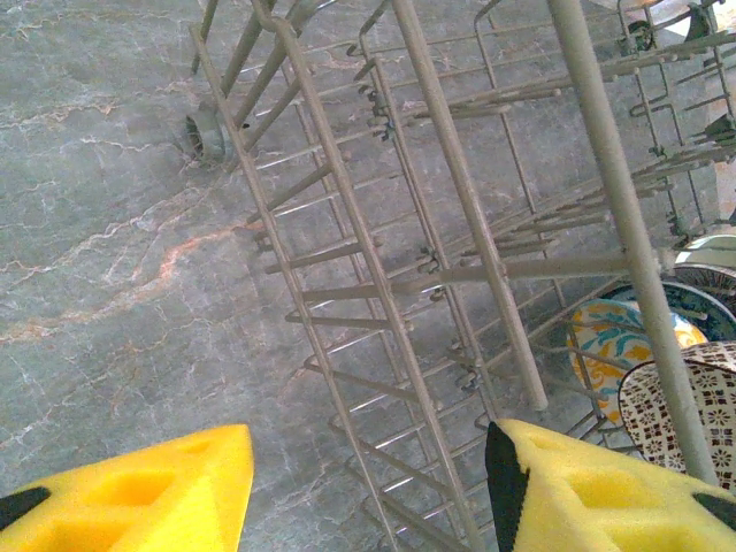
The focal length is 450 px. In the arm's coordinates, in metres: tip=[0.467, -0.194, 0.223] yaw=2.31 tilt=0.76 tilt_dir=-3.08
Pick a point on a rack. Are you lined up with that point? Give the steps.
Rack: at (420, 319)
Where the gripper would land if lowered vertically: (197, 370)
Gap right in the image ≈ 0.161 m
Gap up in the image ≈ 0.030 m
Image right, in the arm's axes = (cos(yaw), sin(yaw)) = (cos(2.31), sin(2.31)) = (-0.674, 0.739)
Image up, in the arm's axes = (-sin(yaw), cos(yaw)) = (-0.739, -0.674)
Move = gap right · image right + gap up · image up = 0.161 · (-0.674, 0.739) + 0.030 · (-0.739, -0.674) = (-0.131, 0.099) m
New position = tip + move = (0.467, -0.194) + (-0.131, 0.099) = (0.336, -0.095) m
Length of the move = √((-0.131)² + 0.099²) = 0.164 m
Lined up (within 0.02 m)? 0.164 ≥ 0.02, so no
